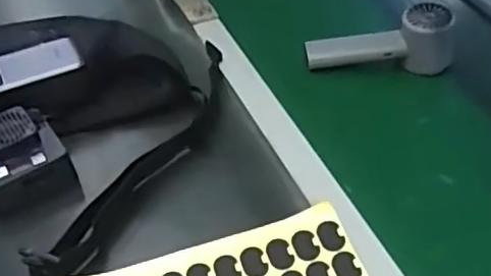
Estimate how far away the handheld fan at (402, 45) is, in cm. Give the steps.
Opposite edges: (305, 43), (453, 42)
Real size: about 15.7 cm
Size in pixels = sqrt((453 - 305)^2 + (43 - 42)^2) = 148 px
Focal length: about 620 px
Distance = focal length * real size / size in pixels = 620 * 15.7 / 148 = 65.8 cm
